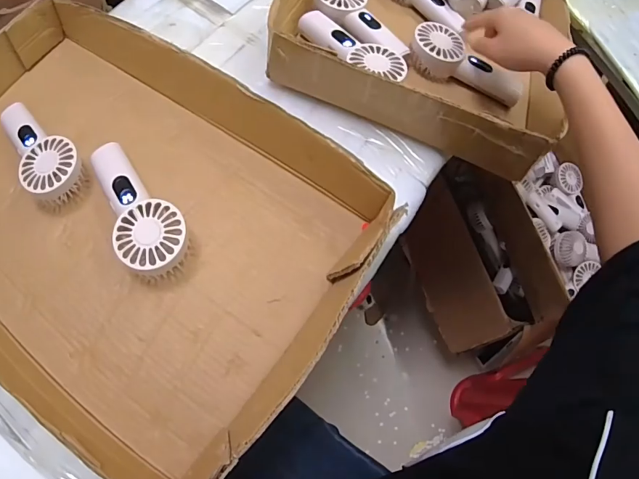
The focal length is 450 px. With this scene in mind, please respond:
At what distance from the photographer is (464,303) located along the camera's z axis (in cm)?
86.0

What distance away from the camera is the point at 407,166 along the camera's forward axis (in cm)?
44.0

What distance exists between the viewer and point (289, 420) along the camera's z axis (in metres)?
0.529

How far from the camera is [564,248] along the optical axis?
716 mm

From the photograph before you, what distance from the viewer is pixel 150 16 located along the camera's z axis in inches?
18.93

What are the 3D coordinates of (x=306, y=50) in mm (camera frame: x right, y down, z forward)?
(-10, -175, 388)

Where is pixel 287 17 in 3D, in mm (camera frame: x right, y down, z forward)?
(-32, -242, 443)

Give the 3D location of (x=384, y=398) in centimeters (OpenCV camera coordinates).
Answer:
(16.9, 40.5, 108.0)

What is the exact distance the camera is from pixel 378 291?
3.801 feet

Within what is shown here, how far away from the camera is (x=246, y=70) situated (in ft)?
1.512

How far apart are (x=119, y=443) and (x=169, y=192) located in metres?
0.231

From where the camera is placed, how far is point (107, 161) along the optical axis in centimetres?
37.0

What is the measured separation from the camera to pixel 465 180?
2.875 ft
